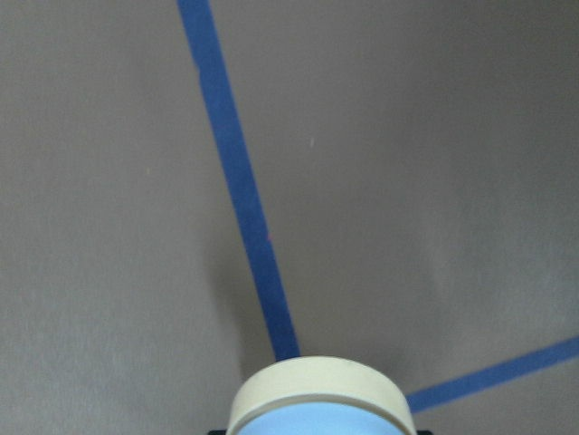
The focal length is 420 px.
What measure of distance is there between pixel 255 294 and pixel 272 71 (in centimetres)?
9.1

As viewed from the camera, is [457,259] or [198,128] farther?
[457,259]

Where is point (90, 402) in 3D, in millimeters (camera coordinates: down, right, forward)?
(79, -86, 181)

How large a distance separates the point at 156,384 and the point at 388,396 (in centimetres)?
10.4

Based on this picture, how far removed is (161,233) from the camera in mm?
166

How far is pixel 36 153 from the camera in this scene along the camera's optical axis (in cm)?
15.6

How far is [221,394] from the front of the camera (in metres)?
0.182

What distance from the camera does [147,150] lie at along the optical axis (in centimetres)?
16.1

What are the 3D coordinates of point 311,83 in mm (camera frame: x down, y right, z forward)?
(-53, 9, 164)

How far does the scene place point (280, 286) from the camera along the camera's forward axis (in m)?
0.179

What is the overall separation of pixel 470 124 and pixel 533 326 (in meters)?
0.100

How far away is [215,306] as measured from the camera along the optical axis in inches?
6.87

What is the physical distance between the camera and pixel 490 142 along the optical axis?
0.177m

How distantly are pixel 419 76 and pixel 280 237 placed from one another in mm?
86

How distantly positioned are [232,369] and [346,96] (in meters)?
0.123

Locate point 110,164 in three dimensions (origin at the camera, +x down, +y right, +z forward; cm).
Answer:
(-2.1, -6.8, 16.1)

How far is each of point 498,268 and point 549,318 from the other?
3.7 cm

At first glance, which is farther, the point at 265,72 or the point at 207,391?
the point at 207,391

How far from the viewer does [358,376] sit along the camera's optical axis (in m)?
0.127

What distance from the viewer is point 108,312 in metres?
0.174

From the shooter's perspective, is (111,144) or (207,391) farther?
(207,391)
